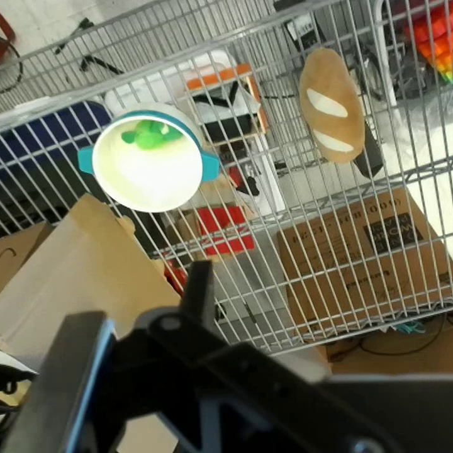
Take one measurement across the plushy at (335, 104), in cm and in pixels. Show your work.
Actual span ≈ 6.7 cm
Endpoints: (303, 116), (358, 96)
Span in pixels = √((358 - 303)² + (116 - 96)²) = 59 px
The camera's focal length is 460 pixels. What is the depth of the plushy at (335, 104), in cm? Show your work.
Distance from the camera = focal length × actual span / span in pixels = 460 × 6.7 / 59 = 52.2 cm
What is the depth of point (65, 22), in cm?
115.6
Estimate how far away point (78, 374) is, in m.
0.095
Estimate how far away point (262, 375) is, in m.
0.088
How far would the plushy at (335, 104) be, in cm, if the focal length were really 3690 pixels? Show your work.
Distance from the camera = focal length × actual span / span in pixels = 3690 × 6.7 / 59 = 419.0 cm
